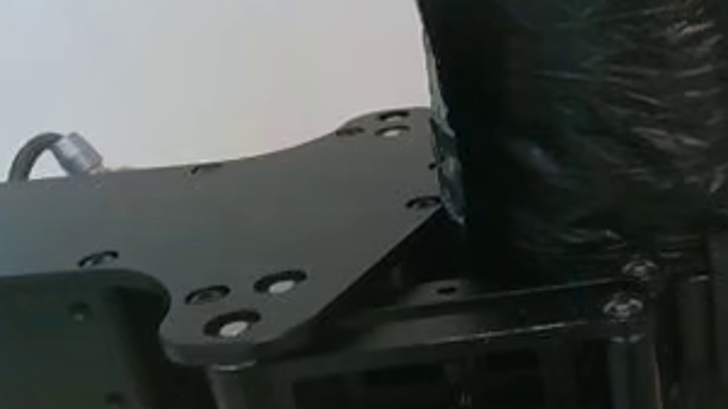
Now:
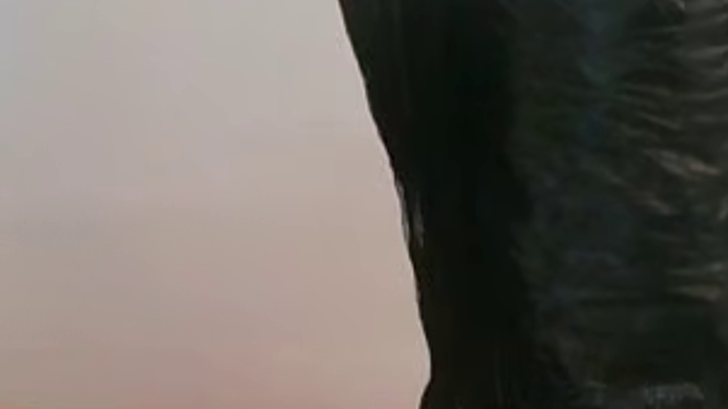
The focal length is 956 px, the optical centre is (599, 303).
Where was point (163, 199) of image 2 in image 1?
hidden
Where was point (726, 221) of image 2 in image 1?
on the gripper
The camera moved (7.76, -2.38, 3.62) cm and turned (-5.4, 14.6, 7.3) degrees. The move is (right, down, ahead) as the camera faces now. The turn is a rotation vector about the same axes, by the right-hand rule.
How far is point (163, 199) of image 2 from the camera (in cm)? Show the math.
Same point in image 1: hidden, so can't triangulate
Depth by eye ≈ 38.7 cm
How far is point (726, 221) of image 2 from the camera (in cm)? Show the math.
Same point in image 1: it moves with the camera, so can't triangulate
Depth by eye ≈ 10.6 cm
